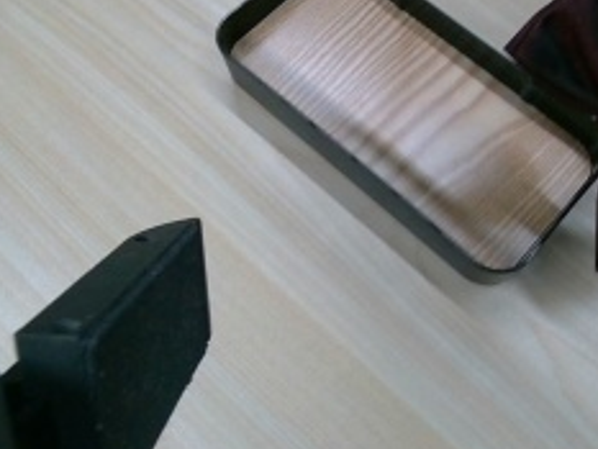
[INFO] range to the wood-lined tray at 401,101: 0.298 m.
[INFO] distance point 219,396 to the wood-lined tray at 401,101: 0.175 m.
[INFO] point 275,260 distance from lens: 0.285 m.
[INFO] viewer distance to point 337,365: 0.264 m.
